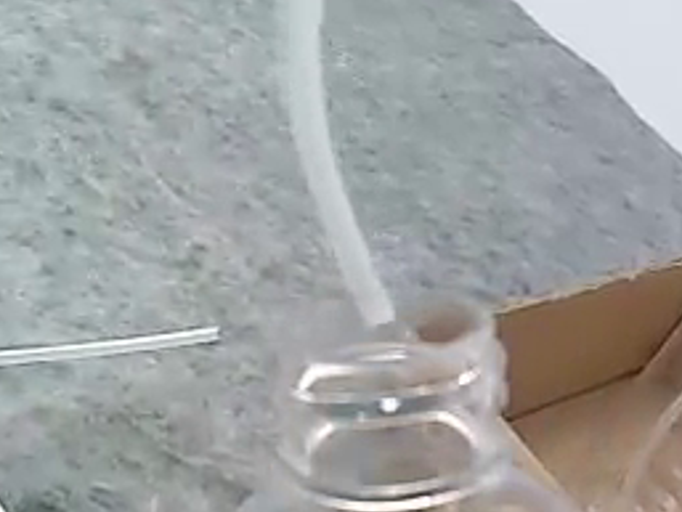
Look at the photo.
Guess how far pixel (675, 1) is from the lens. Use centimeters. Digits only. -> 50.1
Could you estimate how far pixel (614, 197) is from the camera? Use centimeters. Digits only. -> 45.4
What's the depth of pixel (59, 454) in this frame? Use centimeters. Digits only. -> 24.7
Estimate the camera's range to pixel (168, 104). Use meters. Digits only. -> 0.365
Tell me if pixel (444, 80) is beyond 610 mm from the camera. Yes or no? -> no
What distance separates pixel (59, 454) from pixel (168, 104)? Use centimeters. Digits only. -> 14.5
